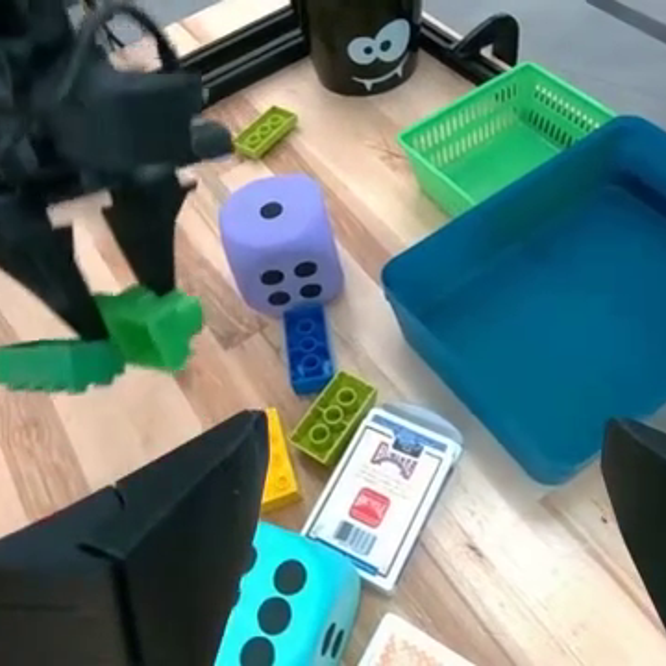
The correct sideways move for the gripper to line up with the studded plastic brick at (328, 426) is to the left.
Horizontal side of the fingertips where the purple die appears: left
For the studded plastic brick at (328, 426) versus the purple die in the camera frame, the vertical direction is down.
